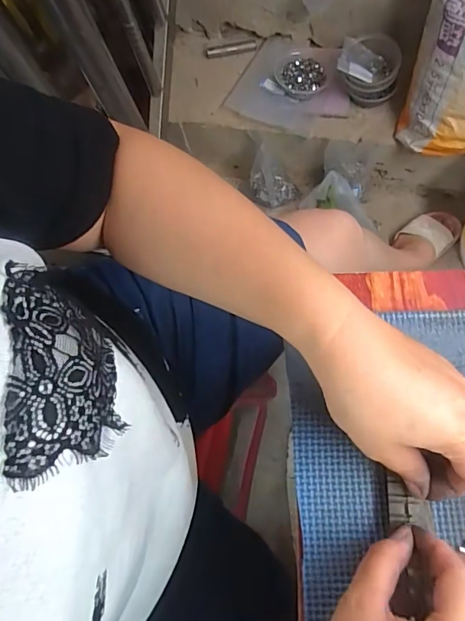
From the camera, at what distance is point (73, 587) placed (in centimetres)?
23.5

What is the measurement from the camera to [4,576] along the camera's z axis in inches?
8.23

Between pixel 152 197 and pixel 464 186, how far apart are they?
958 millimetres

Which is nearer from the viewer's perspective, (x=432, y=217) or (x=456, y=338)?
(x=456, y=338)

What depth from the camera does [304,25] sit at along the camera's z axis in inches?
36.78

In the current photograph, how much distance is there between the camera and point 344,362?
9.21 inches

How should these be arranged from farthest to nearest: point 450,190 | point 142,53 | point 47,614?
point 450,190 > point 142,53 > point 47,614

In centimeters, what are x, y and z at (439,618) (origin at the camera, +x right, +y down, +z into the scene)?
(9.8, 14.2, 22.2)

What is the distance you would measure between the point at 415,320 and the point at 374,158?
0.719 metres

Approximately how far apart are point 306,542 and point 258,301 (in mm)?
158

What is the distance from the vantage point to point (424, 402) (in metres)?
0.227

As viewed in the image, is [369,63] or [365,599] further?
[369,63]

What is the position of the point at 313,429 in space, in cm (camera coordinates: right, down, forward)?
(5.7, 7.8, 31.2)

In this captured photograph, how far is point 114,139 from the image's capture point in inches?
11.81

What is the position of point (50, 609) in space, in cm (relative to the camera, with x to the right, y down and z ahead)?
(-7.6, 12.6, 22.2)

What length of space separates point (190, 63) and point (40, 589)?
1.125m

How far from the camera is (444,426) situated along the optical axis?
8.93 inches

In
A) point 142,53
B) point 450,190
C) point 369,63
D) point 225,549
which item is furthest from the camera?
point 450,190

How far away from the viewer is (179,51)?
1.067 meters

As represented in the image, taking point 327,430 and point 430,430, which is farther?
point 327,430

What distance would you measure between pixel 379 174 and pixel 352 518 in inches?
35.61

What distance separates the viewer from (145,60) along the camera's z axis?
2.720 ft

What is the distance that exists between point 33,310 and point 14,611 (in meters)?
0.125
